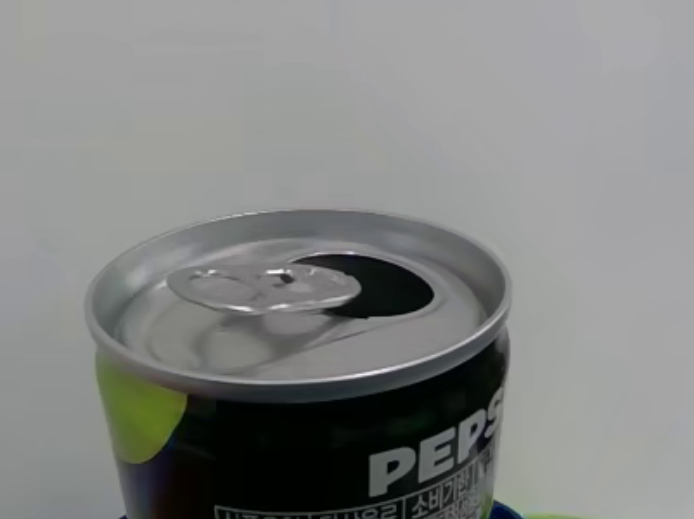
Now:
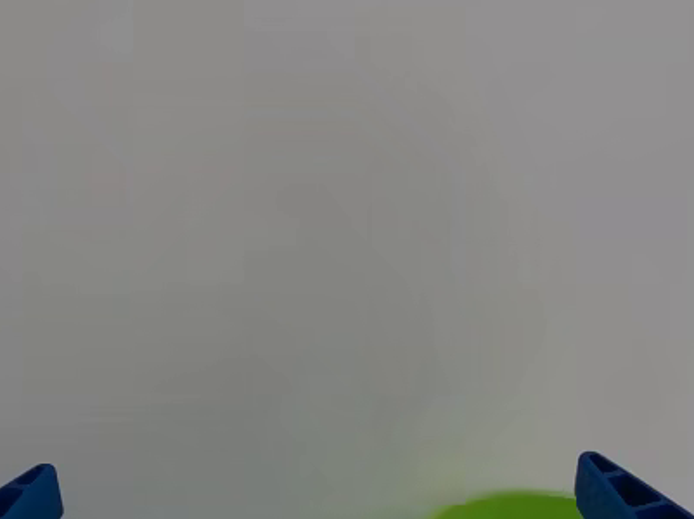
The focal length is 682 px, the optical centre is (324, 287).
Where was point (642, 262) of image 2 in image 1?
[655, 261]
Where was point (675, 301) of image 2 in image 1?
[690, 299]
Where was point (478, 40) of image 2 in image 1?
[469, 31]
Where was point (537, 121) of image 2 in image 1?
[538, 118]
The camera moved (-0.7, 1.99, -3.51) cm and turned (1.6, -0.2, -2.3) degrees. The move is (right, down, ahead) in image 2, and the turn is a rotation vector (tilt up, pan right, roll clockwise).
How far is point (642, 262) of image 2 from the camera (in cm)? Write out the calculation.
Same point in image 1: (655, 261)
Lens distortion: small
Without the rotation = (655, 261) rotated by (-1.6, 0.2, 2.3) degrees = (658, 293)
Shift in y = 293 - 262 = 31 px
Pixels from centre = 293 - 287 = 6 px
Depth = (focal length · move down - pixels from centre · move ahead) / shift = (682 · 1.99 - 6 · (-3.51)) / 31 = (1357.18 - (-21.06)) / 31 = 1378.24 / 31 = 44.5 cm
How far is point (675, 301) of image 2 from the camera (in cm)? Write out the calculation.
Same point in image 1: (690, 299)
Lens distortion: small
Without the rotation = (690, 299) rotated by (-1.6, 0.2, 2.3) degrees = (692, 333)
Shift in y = 333 - 301 = 32 px
Pixels from centre = 333 - 287 = 46 px
Depth = (focal length · move down - pixels from centre · move ahead) / shift = (682 · 1.99 - 46 · (-3.51)) / 32 = (1357.18 - (-161.46)) / 32 = 1518.64 / 32 = 47.5 cm
